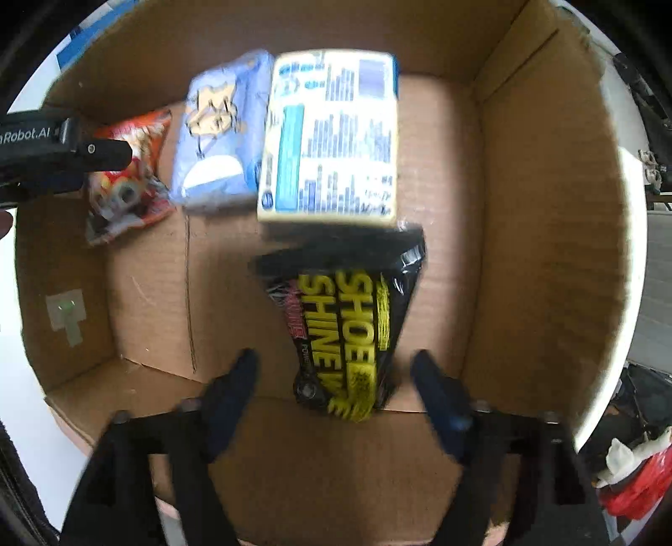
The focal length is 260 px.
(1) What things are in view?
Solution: Cardboard box, four packets, black gripper parts
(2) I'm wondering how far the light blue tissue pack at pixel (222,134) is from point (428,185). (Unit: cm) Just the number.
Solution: 13.2
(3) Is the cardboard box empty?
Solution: No, there are several packets in it.
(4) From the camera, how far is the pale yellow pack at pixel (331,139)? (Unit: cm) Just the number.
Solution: 9.9
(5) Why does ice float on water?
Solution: Ice is less dense than liquid water.
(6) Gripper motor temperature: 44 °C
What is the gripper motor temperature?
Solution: 44 °C
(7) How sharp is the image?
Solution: Slightly soft, with some blur
